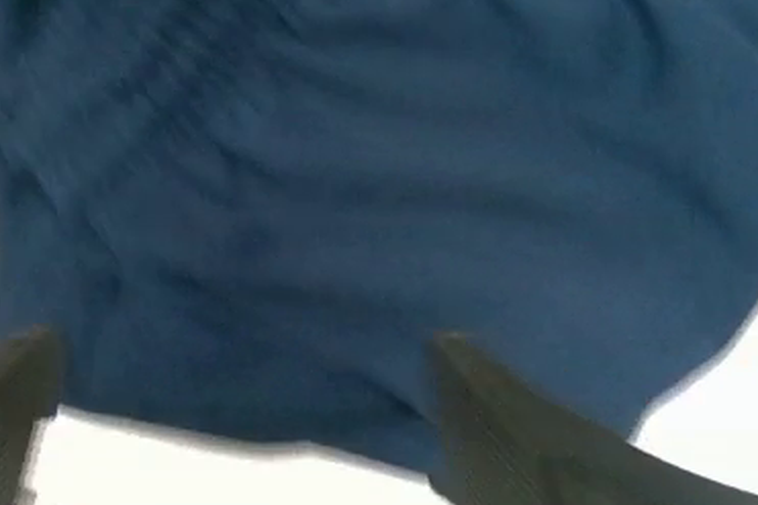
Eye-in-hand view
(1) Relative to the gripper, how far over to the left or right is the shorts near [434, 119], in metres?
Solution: right by 0.059
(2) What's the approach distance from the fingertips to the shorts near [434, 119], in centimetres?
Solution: 11.8
